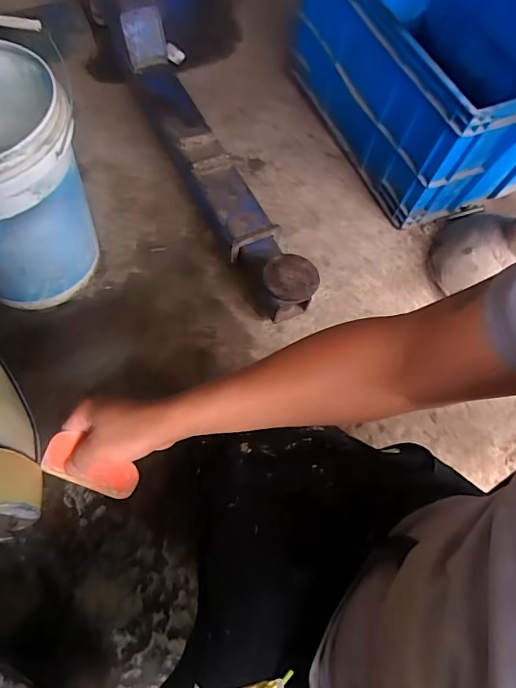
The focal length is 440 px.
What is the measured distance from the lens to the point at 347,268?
38.83 inches

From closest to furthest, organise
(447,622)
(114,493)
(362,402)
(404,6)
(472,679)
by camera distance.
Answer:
1. (472,679)
2. (447,622)
3. (362,402)
4. (114,493)
5. (404,6)

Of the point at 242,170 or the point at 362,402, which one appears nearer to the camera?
the point at 362,402

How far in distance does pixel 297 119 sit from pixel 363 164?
233 mm

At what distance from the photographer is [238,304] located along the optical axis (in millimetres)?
922

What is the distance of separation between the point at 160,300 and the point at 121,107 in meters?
0.57

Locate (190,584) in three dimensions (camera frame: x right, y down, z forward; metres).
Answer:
(-0.112, 0.395, 0.675)

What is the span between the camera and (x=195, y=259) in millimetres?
957

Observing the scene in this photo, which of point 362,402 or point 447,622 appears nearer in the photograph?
point 447,622

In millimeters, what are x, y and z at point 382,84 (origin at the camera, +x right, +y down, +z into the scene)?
(237, -505, 941)

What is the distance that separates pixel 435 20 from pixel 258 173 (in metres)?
0.56

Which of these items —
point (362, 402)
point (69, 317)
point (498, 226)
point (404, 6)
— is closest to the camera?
point (362, 402)

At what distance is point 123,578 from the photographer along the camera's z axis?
65.3 centimetres

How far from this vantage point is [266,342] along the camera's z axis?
35.18 inches

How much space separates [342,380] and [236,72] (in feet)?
3.63

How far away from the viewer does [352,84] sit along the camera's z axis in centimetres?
101.5

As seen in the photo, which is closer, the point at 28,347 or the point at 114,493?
the point at 114,493

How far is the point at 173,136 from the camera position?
3.366 feet

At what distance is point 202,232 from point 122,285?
0.22 metres

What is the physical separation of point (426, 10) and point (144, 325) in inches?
40.21

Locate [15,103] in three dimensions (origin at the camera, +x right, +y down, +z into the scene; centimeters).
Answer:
(-43.2, -42.2, 76.7)

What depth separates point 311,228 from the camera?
103.1 cm

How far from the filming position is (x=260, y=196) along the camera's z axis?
105.3 centimetres
